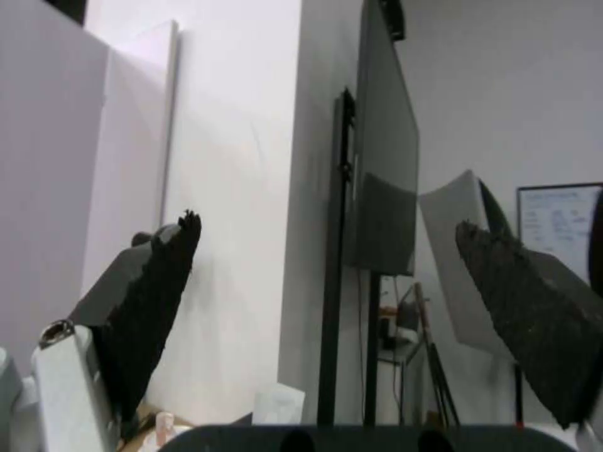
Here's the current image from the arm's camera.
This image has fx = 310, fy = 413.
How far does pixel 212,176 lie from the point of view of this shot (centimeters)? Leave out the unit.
100.7
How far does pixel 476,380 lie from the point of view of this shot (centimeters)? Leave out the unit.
234.7
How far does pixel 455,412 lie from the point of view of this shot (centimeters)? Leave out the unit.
219.6
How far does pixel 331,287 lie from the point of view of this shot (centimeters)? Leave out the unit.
90.1
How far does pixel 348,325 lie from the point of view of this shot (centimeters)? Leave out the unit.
121.5
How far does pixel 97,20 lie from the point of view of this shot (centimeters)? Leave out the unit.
149.8
